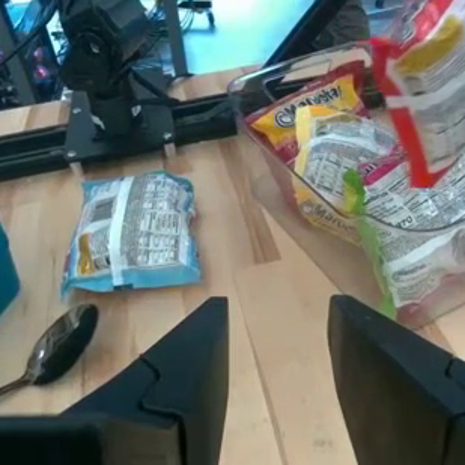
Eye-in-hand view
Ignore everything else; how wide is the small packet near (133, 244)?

about 9.8 cm

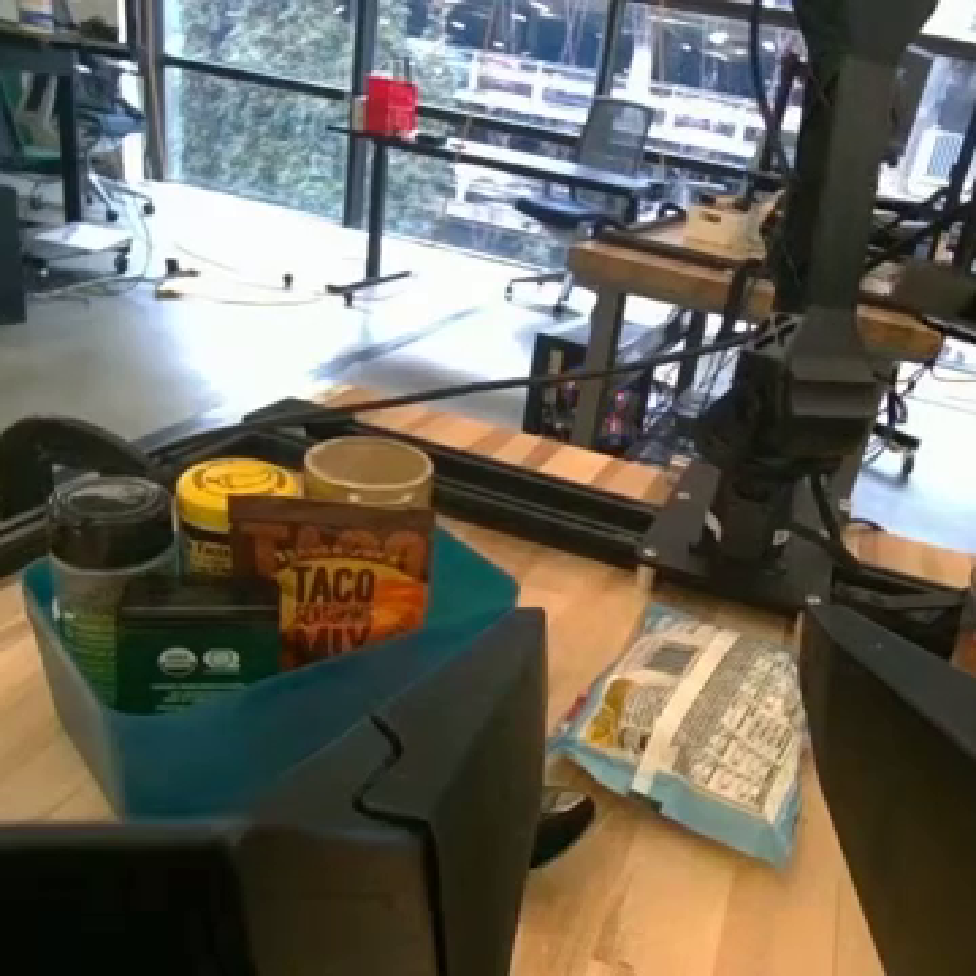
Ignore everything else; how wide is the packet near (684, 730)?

about 10.1 cm

